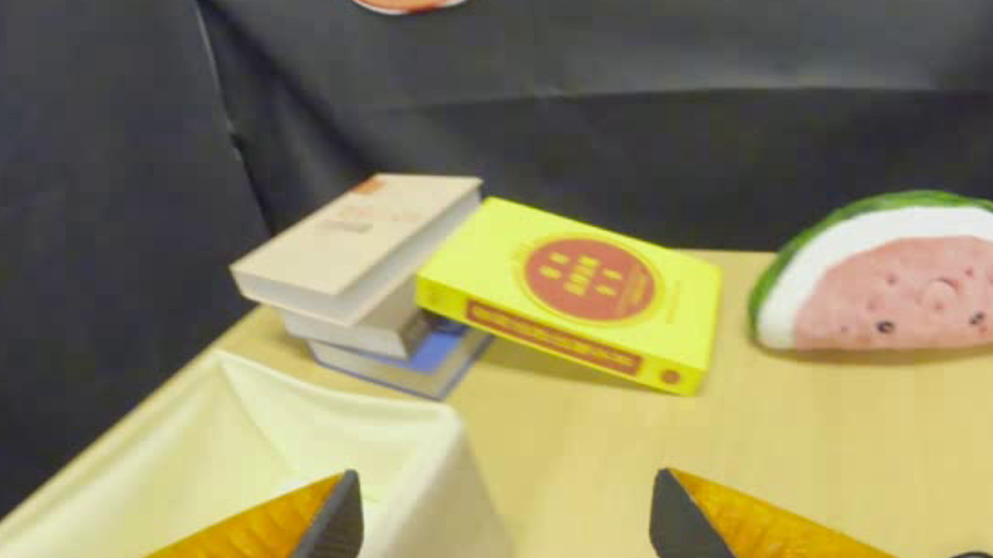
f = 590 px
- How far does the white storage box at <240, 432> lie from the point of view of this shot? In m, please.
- 0.347 meters
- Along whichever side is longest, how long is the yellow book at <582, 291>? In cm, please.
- 26.2 centimeters
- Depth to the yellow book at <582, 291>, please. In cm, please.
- 51.2 centimeters
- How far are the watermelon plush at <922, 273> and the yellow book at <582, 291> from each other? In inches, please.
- 11.9 inches
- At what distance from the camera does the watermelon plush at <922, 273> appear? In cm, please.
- 41.2 centimeters
